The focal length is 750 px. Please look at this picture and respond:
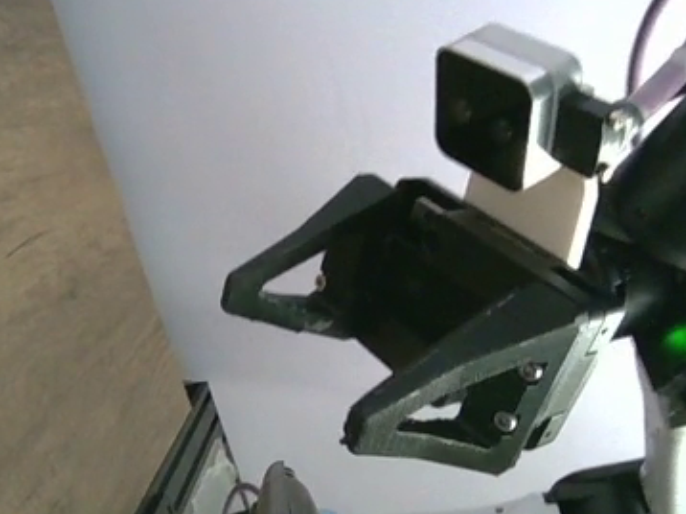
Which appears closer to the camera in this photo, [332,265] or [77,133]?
[332,265]

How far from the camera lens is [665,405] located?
346 millimetres

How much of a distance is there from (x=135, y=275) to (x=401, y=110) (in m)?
0.317

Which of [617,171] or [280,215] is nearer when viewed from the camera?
[617,171]

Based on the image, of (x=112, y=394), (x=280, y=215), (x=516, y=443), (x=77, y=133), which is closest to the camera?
(x=516, y=443)

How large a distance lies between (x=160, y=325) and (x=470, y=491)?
433 millimetres

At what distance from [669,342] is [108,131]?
621 millimetres

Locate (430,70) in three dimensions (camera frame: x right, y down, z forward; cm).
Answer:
(8.5, -18.3, 76.8)

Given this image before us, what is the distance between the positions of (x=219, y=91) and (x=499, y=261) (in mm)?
575

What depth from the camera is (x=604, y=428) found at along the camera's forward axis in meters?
0.888

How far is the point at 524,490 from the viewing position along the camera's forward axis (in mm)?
914

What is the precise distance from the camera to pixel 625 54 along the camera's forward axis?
2.494ft

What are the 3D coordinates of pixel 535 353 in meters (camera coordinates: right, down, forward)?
(0.057, 0.029, 0.227)

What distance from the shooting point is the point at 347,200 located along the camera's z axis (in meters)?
0.280

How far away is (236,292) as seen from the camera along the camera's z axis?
0.820 ft

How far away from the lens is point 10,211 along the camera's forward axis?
0.549 m

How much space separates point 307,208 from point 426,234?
53.0 centimetres

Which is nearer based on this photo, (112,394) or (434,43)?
(112,394)

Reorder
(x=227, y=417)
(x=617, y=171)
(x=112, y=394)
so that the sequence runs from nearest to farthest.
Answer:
(x=617, y=171), (x=112, y=394), (x=227, y=417)

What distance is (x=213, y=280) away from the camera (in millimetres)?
837

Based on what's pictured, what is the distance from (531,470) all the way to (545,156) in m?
0.737

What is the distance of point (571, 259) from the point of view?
0.876 feet

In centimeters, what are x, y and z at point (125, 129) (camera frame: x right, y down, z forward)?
(-22.9, -13.4, 78.9)
